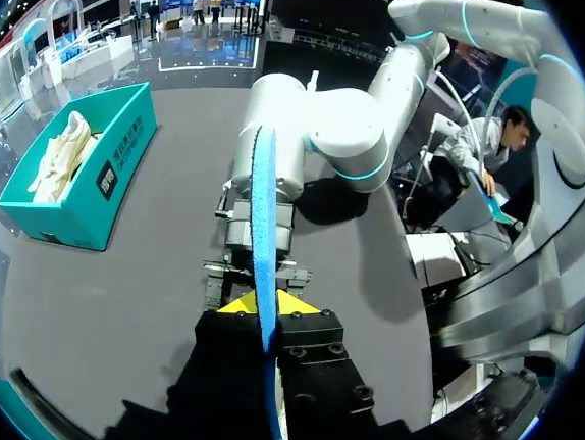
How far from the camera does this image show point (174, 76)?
7.627 ft

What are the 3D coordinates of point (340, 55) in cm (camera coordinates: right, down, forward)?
(50.4, -159.0, 162.3)

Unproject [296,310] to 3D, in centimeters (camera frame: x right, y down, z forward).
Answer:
(0.2, 4.3, 9.5)

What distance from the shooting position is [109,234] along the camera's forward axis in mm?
293

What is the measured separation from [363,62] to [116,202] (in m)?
2.327

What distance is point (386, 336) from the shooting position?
31.5 cm

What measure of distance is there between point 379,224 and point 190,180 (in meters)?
0.410

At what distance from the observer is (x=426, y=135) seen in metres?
2.242

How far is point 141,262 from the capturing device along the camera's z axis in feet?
0.953

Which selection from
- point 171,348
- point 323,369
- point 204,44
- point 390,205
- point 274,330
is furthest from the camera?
point 204,44

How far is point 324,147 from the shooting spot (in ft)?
0.849

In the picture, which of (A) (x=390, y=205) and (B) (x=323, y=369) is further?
(A) (x=390, y=205)

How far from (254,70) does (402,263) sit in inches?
135.88

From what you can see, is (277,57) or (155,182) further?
(277,57)

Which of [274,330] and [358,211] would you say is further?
[358,211]

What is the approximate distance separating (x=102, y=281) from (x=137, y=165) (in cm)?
27.1

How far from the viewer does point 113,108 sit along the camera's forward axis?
36.4cm

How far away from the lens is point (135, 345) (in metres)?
0.219

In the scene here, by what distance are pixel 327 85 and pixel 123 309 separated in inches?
92.63

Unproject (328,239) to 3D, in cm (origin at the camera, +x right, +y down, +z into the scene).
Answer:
(6.7, 3.6, 39.7)

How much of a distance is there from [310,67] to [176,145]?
1887 millimetres

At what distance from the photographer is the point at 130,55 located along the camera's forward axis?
86.91 inches

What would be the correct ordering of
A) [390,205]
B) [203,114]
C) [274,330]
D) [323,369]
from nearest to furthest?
[323,369] < [274,330] < [390,205] < [203,114]
